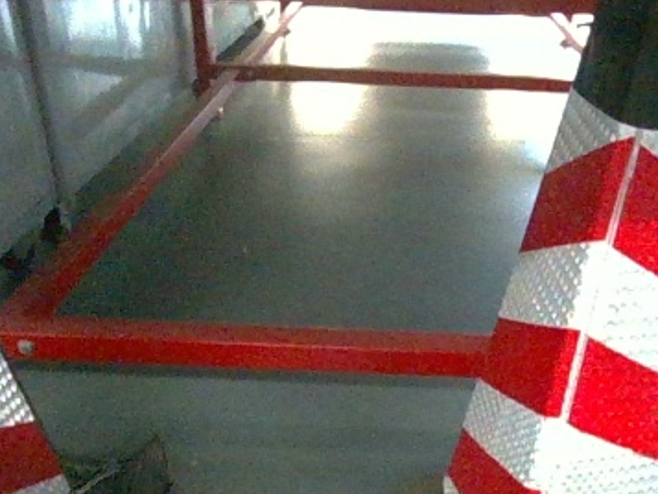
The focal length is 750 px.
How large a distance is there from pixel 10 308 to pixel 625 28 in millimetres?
796

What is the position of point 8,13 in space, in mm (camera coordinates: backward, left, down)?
(-1202, 472, -343)

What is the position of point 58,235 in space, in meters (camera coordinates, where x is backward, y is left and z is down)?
(-1.377, 0.473, -0.017)

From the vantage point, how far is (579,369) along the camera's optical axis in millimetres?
477

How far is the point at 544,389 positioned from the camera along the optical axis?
504 mm

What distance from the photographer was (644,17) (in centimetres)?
42.5

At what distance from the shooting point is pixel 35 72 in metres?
1.282

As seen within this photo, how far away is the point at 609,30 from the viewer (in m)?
0.459

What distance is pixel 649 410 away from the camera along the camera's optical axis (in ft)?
1.608

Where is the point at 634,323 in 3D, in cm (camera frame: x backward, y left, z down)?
(-46.6, -19.9, 5.0)

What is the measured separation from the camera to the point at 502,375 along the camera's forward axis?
1.912 feet

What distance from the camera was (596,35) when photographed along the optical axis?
47.3 cm

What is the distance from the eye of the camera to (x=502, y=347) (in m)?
0.585
